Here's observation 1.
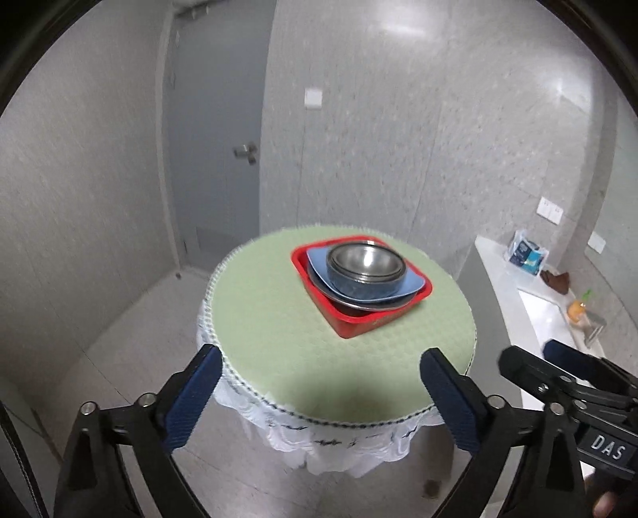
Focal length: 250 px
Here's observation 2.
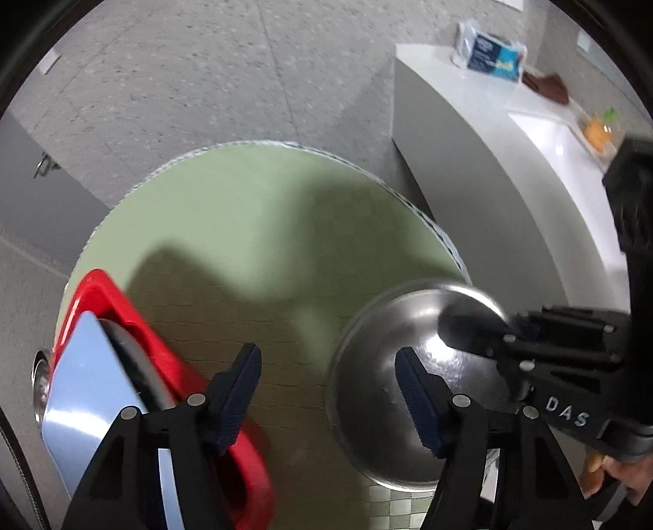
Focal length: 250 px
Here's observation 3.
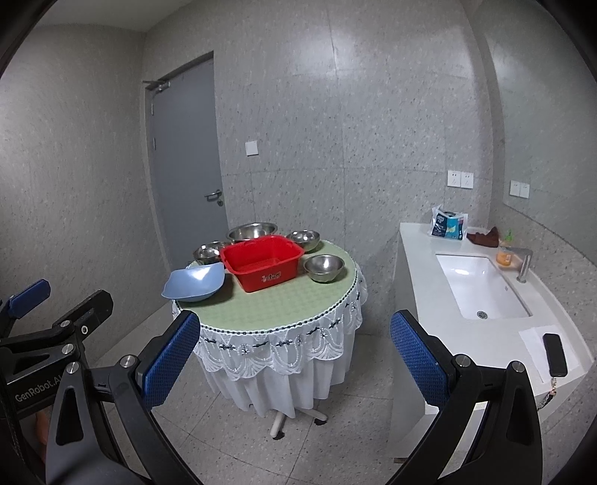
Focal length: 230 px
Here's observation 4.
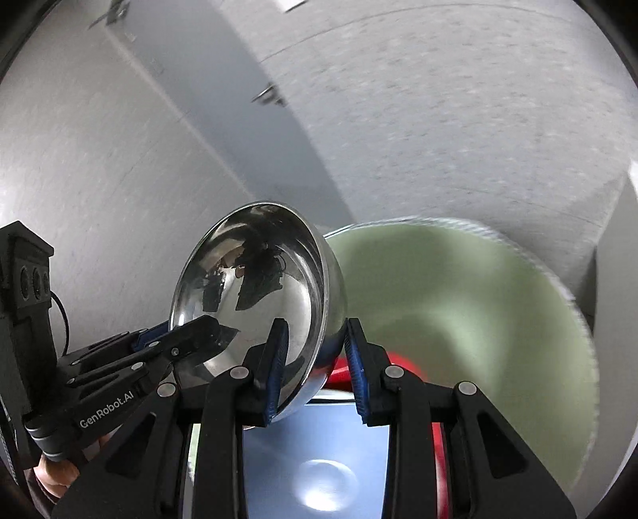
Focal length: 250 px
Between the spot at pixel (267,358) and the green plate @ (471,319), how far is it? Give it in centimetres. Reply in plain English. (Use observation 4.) approx 21.9 centimetres
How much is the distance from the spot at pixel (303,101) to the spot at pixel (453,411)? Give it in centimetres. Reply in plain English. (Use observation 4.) Looks like 95.1 centimetres.
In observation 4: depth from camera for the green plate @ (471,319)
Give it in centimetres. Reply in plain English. The depth is 21.4 centimetres.
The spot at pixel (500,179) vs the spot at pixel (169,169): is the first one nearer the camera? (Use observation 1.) yes
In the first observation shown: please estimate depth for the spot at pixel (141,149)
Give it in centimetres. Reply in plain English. I'd estimate 116.5 centimetres.
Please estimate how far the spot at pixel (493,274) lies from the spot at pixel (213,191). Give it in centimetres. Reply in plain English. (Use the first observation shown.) It's about 152.9 centimetres.
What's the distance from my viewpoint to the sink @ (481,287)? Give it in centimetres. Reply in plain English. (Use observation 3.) Somewhere near 69.1 centimetres.
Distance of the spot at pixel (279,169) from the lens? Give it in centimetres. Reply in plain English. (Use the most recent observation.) That's 131.4 centimetres.
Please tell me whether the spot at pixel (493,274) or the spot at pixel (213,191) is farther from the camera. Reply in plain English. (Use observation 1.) Probably the spot at pixel (213,191).
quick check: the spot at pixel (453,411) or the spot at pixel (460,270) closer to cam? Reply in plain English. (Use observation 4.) Should be the spot at pixel (453,411).
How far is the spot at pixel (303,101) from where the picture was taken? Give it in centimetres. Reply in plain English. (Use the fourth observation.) That's 76.5 centimetres.
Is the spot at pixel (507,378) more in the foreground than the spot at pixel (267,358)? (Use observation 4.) no
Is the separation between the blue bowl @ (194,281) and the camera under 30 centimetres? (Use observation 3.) no
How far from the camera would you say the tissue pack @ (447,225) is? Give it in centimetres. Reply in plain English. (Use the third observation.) The tissue pack @ (447,225) sits about 95.2 centimetres away.
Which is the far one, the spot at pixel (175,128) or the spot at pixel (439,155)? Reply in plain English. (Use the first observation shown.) The spot at pixel (175,128), by depth.
